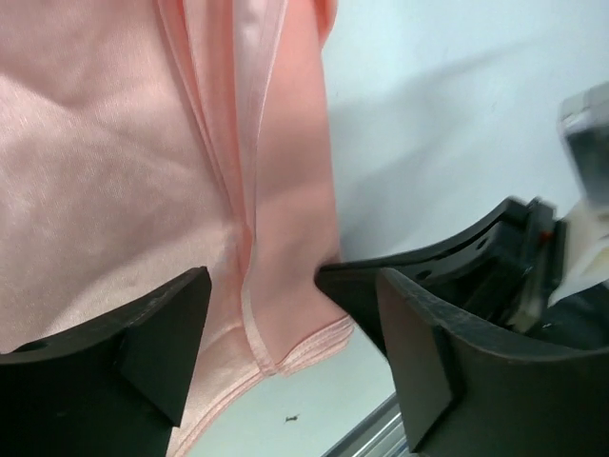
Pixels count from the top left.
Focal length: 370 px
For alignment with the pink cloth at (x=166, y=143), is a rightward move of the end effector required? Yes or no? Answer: no
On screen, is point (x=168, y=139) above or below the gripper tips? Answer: above
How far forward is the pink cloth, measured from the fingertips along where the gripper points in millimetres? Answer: approximately 49 millimetres
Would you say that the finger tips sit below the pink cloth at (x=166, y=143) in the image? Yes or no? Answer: yes
